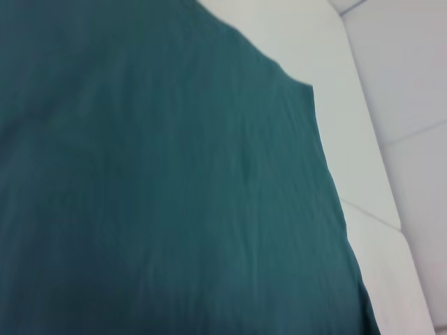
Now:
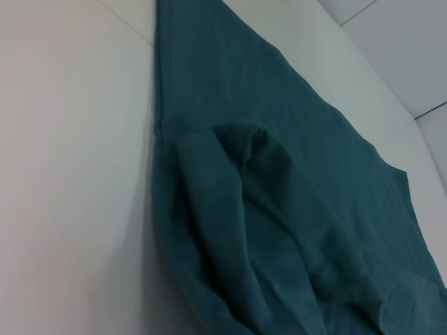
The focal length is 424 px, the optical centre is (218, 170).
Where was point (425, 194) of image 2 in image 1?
[337, 102]
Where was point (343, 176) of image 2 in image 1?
[234, 109]
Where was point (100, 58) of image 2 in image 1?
out of view
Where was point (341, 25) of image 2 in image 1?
out of view
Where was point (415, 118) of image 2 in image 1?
[340, 15]
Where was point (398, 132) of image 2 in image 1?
[315, 38]
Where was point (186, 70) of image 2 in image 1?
[16, 24]
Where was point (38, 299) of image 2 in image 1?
out of view
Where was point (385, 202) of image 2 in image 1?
[283, 125]
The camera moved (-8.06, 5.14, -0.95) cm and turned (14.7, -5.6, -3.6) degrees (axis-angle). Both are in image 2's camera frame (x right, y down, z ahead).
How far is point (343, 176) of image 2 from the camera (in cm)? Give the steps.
Match in image 1: (234, 109)
Lens distortion: small
Corrected for the turn = (234, 109) rotated by (-14.7, 5.6, 3.6) degrees = (276, 221)
Shift in x = 276 - 343 = -67 px
Pixels from centre = 276 - 218 = 58 px
Depth = (focal length · move right - pixels from centre · move ahead) / shift = (424 · (-8.06) - 58 · (-0.95)) / (-67) = (-3417.44 - (-55.1)) / (-67) = -3362.34 / (-67) = 50.2 cm
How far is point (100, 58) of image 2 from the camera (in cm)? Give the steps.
Match in image 1: out of view, so can't triangulate
Estimated depth ≈ 26.6 cm
